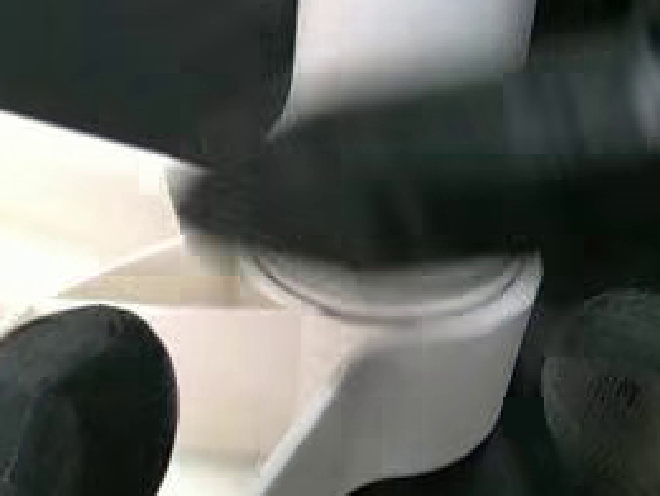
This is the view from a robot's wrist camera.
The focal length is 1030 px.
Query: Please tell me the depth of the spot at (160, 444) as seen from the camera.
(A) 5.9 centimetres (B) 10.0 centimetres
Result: B
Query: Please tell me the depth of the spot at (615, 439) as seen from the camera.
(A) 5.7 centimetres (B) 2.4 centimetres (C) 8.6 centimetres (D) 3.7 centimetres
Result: C
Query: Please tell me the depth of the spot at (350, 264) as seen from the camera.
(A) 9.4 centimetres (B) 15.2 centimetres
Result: B
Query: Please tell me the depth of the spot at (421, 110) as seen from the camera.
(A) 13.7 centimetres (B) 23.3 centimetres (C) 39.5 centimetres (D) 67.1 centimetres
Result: A
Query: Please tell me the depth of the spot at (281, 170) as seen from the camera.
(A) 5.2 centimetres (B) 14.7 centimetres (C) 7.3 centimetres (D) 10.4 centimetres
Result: B
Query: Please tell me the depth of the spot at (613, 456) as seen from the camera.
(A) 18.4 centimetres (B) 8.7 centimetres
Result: B
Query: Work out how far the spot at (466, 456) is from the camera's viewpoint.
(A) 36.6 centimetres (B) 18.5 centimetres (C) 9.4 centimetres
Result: B
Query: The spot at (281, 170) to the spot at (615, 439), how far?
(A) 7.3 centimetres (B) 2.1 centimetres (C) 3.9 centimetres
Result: A
